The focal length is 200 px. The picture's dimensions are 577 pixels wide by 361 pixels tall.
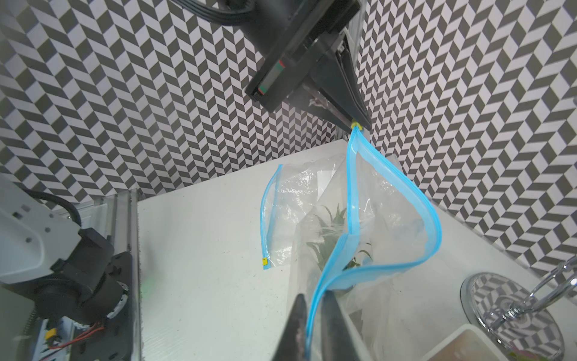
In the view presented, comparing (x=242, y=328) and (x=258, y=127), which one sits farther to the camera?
(x=258, y=127)

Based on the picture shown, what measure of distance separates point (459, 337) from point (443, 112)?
0.46 m

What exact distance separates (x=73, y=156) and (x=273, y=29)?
58.8 cm

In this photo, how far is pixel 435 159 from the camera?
554 millimetres

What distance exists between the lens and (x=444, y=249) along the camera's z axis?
0.47 meters

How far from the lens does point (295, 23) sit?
129mm

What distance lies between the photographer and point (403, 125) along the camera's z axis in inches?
23.74

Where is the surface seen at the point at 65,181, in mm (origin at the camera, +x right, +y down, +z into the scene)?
(-548, -9, 475)

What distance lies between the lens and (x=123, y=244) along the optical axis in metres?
0.43

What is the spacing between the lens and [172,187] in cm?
60.6

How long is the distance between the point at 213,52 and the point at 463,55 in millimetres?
562

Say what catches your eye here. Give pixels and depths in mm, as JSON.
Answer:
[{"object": "blue strip", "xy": [312, 312], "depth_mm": 74}, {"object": "yellow slider", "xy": [357, 124], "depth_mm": 177}]

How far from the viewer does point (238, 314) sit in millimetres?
348

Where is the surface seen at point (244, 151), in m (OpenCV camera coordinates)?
(-0.179, -0.105, 0.668)

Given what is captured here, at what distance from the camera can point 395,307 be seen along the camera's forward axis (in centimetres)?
36.6

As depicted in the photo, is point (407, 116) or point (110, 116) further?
point (407, 116)

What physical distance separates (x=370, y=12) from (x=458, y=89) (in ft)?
1.09

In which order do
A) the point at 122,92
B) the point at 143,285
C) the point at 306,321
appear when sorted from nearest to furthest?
the point at 306,321
the point at 143,285
the point at 122,92
